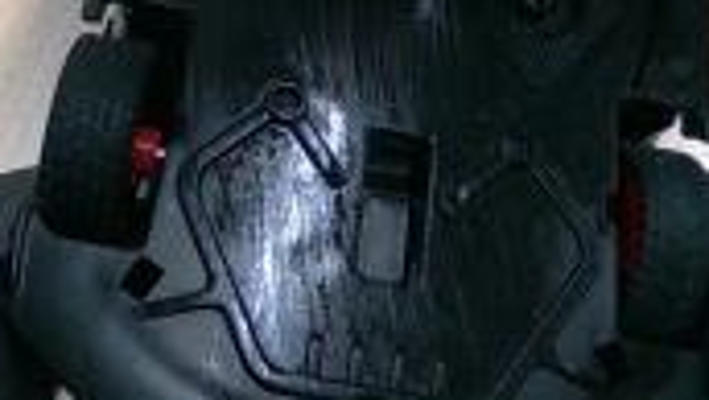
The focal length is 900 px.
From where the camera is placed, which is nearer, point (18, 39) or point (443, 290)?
point (443, 290)

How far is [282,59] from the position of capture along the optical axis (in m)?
0.083

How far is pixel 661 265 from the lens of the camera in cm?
8.1

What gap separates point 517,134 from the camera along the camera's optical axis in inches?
3.27

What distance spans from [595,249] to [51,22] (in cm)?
9.4

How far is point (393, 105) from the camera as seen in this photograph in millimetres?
82

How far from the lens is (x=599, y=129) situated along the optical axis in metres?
0.085

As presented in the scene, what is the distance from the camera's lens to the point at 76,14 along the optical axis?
0.136 metres

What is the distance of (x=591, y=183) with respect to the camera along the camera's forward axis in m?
0.082

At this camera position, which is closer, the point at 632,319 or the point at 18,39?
the point at 632,319

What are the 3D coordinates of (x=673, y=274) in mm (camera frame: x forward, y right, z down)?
(81, 28, 6)

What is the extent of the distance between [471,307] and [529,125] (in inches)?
0.72

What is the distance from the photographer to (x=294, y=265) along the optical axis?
0.250 ft

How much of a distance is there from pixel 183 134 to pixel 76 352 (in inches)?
0.84

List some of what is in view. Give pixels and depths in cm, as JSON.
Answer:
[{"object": "black toy car", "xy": [397, 270], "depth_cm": 7.8}, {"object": "red-hubbed wheels", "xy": [92, 142], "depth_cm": 7.7}]

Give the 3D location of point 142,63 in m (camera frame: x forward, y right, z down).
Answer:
(0.081, -0.020, -0.013)
